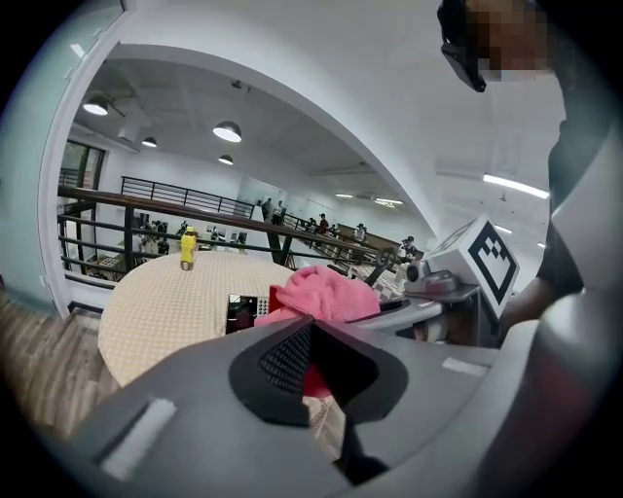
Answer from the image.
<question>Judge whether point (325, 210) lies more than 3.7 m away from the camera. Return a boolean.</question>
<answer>true</answer>
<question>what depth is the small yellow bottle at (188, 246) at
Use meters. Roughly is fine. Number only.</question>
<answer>0.6</answer>
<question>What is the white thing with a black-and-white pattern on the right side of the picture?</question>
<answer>It is a box-shaped block with a square black-and-white marker on its face.</answer>
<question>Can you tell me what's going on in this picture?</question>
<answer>A fisheye view from a gripper shows a table with a pink cloth and a few small items on it, beside a railing overlooking a large indoor space with people in the background.</answer>
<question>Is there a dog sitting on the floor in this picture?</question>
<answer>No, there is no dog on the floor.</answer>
